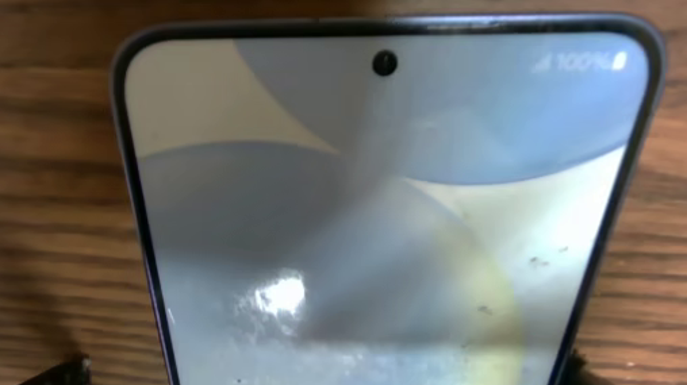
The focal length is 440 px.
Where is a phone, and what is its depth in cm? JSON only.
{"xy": [380, 162], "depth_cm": 6.7}
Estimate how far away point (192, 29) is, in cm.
6.4
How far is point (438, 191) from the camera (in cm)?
6.9
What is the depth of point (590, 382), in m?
0.079
